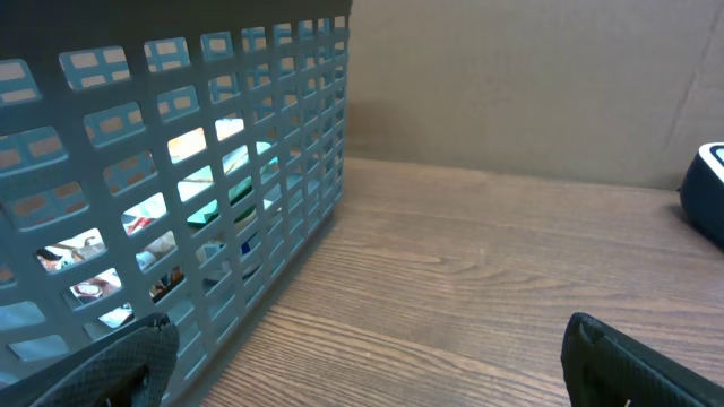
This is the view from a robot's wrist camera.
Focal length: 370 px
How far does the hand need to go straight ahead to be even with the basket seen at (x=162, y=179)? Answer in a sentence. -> Along the tool axis, the basket seen at (x=162, y=179) sits beyond the tool tip by 10.4 centimetres.
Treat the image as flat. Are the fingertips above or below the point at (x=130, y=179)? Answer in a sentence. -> The fingertips appear below the point at (x=130, y=179) in the image.
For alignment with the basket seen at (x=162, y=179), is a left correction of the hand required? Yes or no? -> yes
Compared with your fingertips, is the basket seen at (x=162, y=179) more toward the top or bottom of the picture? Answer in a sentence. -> The basket seen at (x=162, y=179) is nearer the top of the picture than the fingertips.
